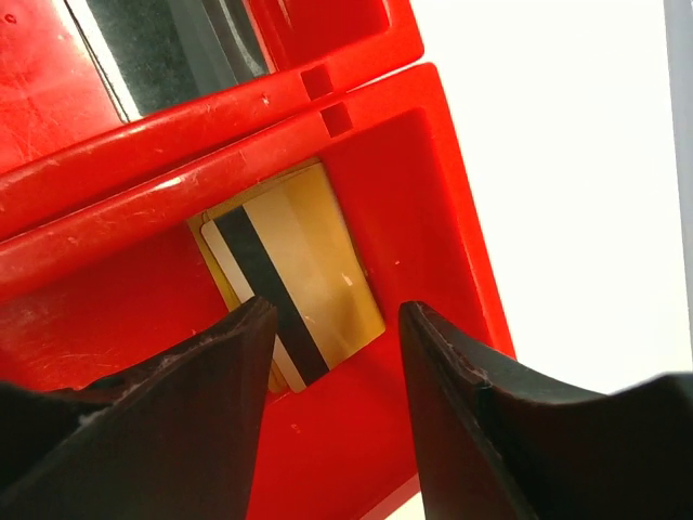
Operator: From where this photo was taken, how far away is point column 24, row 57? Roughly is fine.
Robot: About 0.13m.
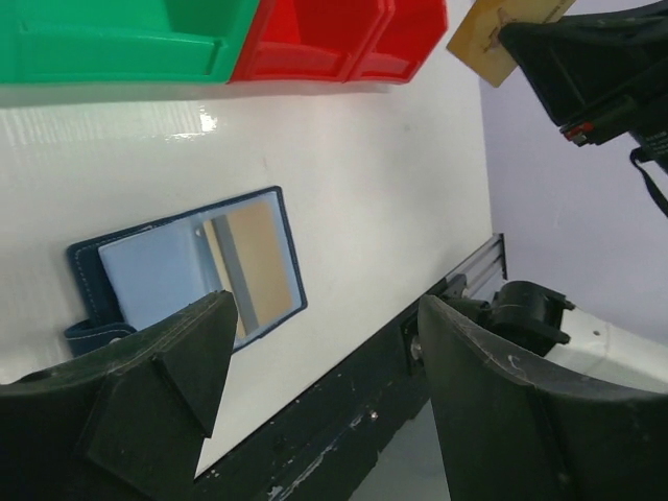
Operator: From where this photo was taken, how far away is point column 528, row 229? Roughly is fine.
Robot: About 0.74m.
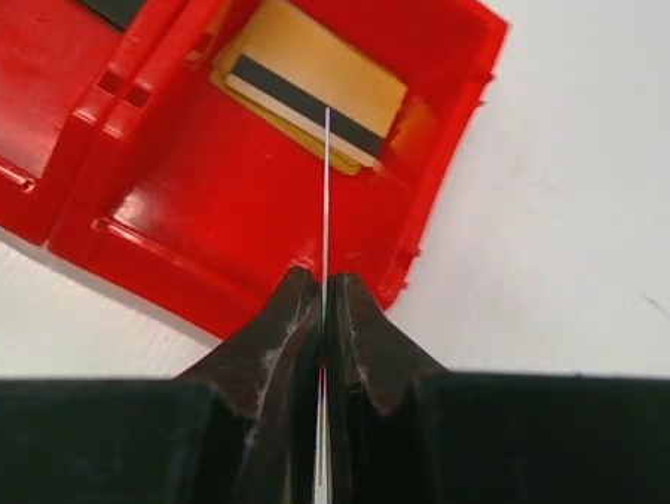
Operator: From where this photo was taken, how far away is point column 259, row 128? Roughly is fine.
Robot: About 0.29m.
